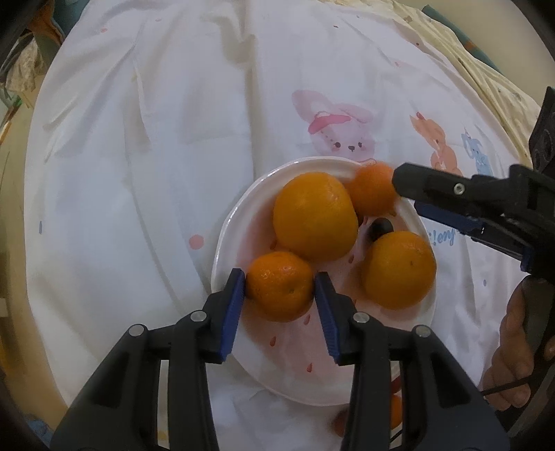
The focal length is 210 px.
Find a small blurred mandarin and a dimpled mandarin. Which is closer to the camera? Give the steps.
Small blurred mandarin: at (371, 189), depth ≈ 14.3 cm
Dimpled mandarin: at (280, 289), depth ≈ 11.0 cm
Compare the depths: 11.0 < 14.3
Closer: dimpled mandarin
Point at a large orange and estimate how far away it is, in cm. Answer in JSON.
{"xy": [314, 216], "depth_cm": 12.2}
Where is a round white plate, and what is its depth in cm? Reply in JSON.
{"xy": [225, 250], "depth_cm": 13.0}
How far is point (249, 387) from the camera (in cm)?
11.8
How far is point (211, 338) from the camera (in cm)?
6.9
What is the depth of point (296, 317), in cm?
11.6
